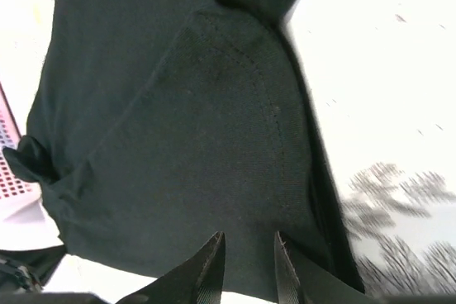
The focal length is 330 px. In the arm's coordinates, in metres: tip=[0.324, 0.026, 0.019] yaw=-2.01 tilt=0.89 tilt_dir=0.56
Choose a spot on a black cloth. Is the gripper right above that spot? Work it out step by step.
Black cloth: at (167, 139)
Going straight down, the gripper lands at: (266, 230)
Offset right in the picture ≈ -0.085 m
Offset up in the picture ≈ 0.028 m
Picture right, in the arm's axes = (cos(yaw), sin(yaw)) = (cos(-2.01), sin(-2.01)) = (-0.425, -0.905)
Picture up, in the arm's axes = (-sin(yaw), cos(yaw)) = (0.905, -0.425)
Move = offset right × picture right + offset up × picture up = -0.085 × (-0.425, -0.905) + 0.028 × (0.905, -0.425) = (0.061, 0.065) m
Target = tip + move = (0.324, 0.026) + (0.061, 0.065) = (0.385, 0.091) m
Distance to move = √(0.061² + 0.065²) = 0.089 m
Lined up (within 0.02 m)? 0.089 ≥ 0.02, so no
